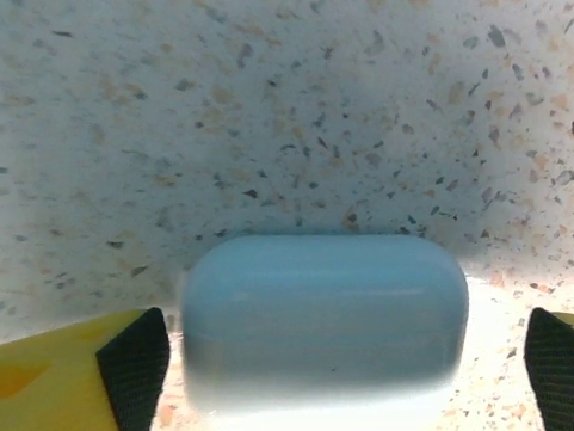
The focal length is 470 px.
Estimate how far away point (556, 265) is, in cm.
11.6
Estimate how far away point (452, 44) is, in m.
0.10
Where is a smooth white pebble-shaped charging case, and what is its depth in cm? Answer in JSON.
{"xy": [320, 336], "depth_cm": 8.9}
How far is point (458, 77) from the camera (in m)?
0.10
